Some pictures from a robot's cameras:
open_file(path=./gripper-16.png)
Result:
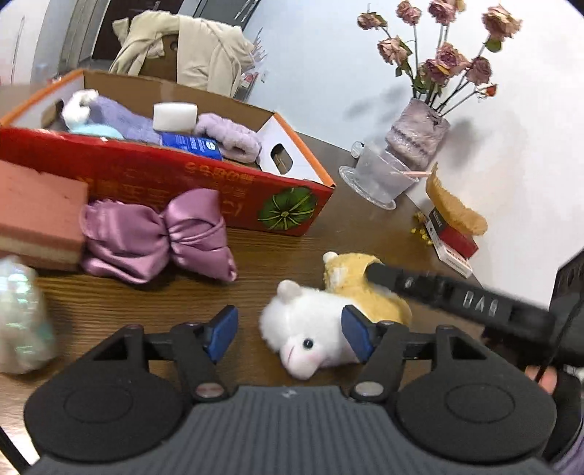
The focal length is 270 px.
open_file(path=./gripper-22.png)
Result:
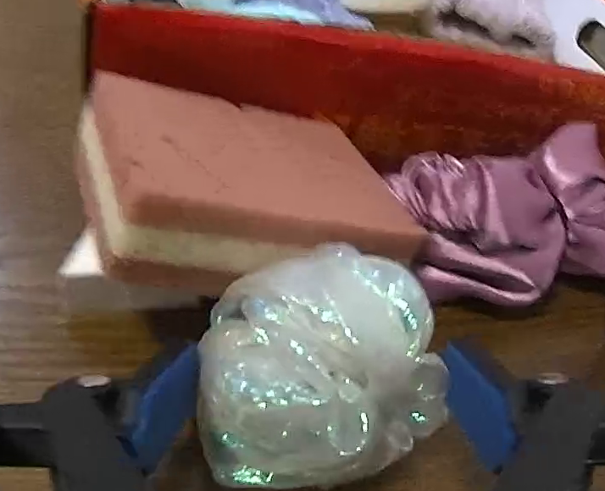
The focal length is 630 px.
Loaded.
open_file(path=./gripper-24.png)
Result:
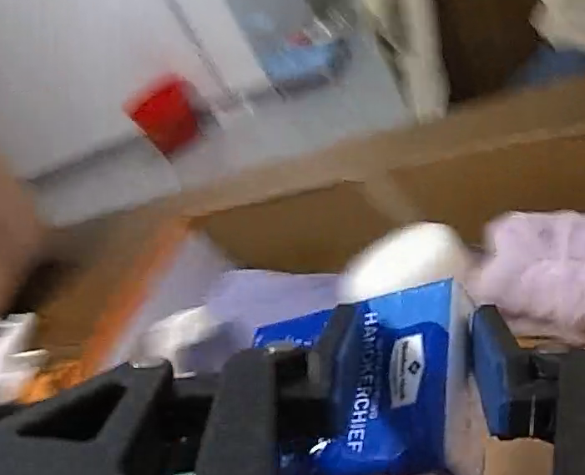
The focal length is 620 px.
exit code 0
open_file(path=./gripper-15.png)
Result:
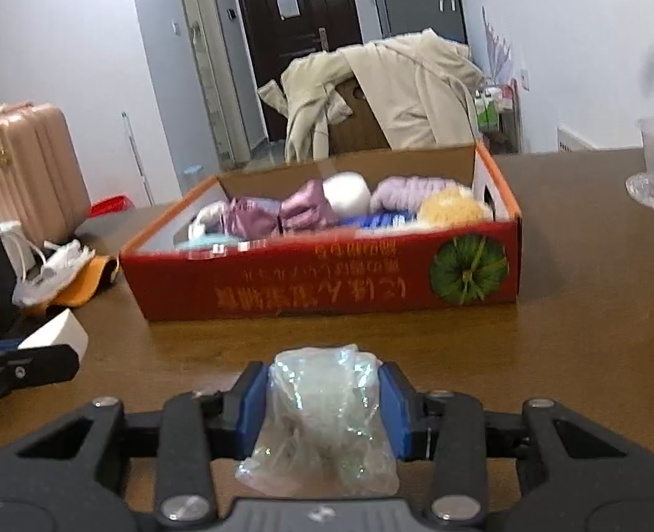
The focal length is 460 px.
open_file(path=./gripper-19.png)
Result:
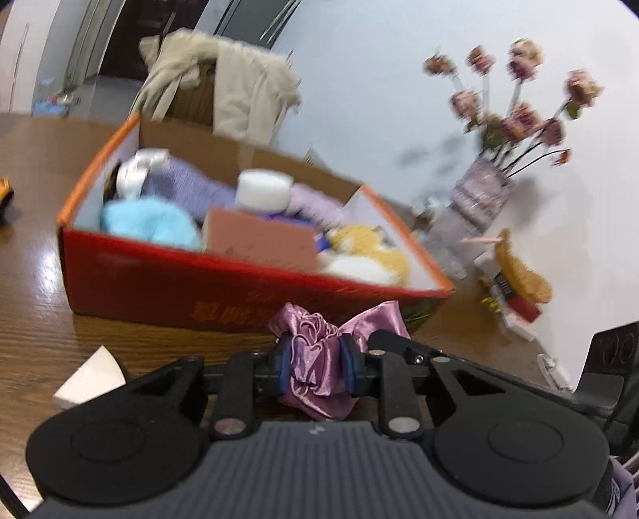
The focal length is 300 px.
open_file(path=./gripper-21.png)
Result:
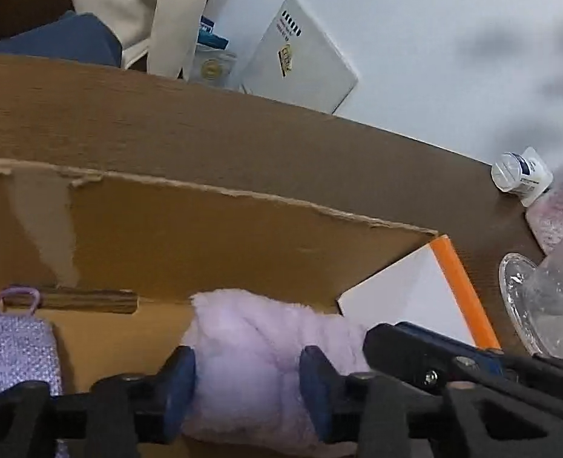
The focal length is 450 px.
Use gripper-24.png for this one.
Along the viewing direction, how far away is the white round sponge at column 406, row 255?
The distance between the lens and the white round sponge at column 406, row 255 is 30.3 centimeters.
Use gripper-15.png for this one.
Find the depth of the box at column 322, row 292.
The box at column 322, row 292 sits 35.4 centimeters from the camera.
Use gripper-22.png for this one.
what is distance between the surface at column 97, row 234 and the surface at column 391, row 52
The 3D distance between the surface at column 97, row 234 and the surface at column 391, row 52 comes to 12.8 centimeters.
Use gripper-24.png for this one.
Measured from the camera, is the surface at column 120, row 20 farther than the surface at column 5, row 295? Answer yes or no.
Yes
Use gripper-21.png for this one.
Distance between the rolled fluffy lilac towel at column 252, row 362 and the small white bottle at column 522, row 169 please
The vector from the rolled fluffy lilac towel at column 252, row 362 to the small white bottle at column 522, row 169 has a length of 50.3 centimeters.
